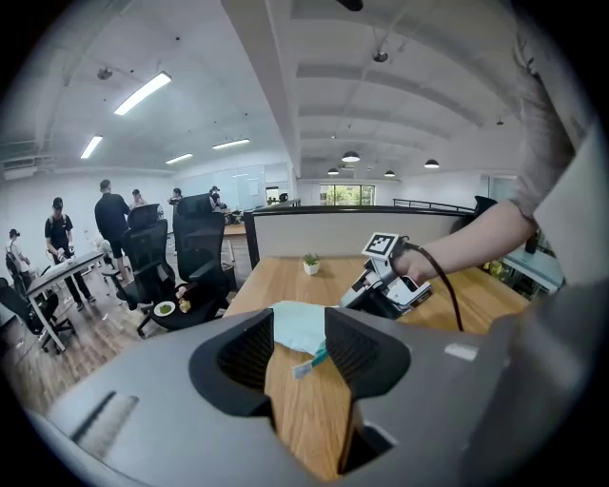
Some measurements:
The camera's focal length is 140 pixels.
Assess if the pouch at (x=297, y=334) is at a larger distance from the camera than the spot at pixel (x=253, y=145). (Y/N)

N

